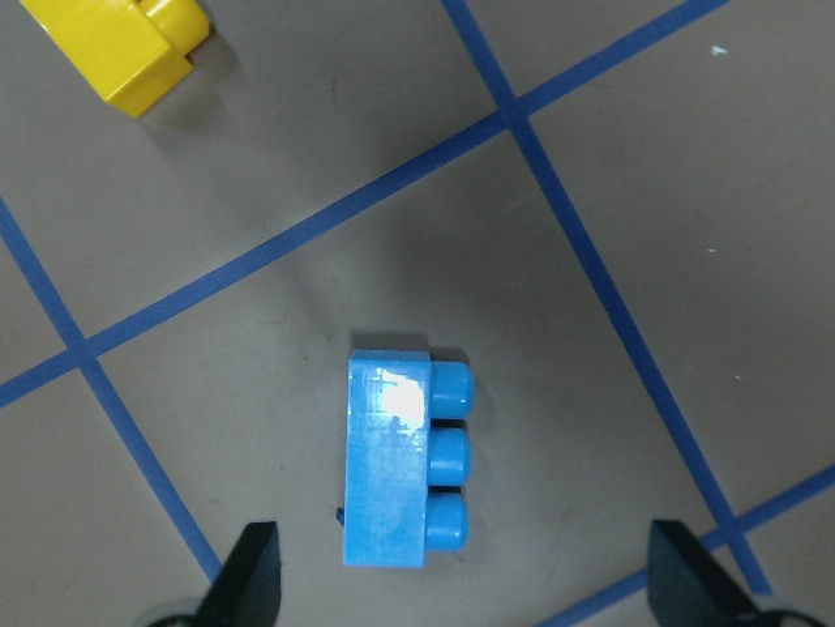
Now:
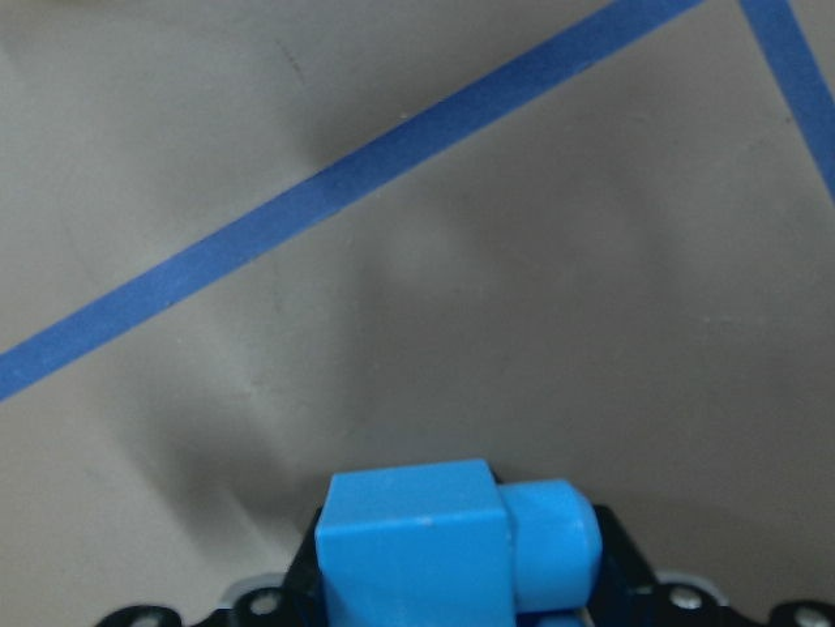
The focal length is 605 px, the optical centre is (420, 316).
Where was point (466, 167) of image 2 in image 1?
[387, 211]
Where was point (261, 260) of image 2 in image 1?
[287, 256]
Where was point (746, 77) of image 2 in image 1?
[521, 169]
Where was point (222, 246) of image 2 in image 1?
[268, 248]
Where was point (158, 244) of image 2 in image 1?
[236, 248]
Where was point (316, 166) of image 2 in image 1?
[314, 210]
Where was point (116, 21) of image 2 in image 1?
[218, 140]
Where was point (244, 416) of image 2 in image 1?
[278, 333]
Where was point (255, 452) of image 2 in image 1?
[283, 351]
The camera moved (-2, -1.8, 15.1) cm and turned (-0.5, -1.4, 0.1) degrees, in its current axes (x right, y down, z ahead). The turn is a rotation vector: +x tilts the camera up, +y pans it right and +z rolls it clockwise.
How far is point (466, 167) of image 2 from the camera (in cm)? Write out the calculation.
In image 1: (387, 211)
Lens distortion: small
With the camera's turn undone = (387, 211) rotated by (0.5, 1.4, -0.1) degrees = (402, 206)
Shift in x = 402 - 466 = -64 px
Pixels from centre = 402 - 420 = -18 px
Depth = (focal length * move right - pixels from centre * move ahead) / shift = (605 * (-2) - (-18) * 15.1) / (-64) = (-1210 - (-271.8)) / (-64) = -938.2 / (-64) = 14.7 cm
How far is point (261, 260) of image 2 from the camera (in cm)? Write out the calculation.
In image 1: (287, 256)
Lens distortion: small
With the camera's turn undone = (287, 256) rotated by (0.5, 1.4, -0.1) degrees = (302, 251)
Shift in x = 302 - 261 = 41 px
Pixels from centre = 302 - 420 = -118 px
Depth = (focal length * move right - pixels from centre * move ahead) / shift = (605 * (-2) - (-118) * 15.1) / 41 = (-1210 - (-1781.8)) / 41 = 571.8 / 41 = 13.9 cm
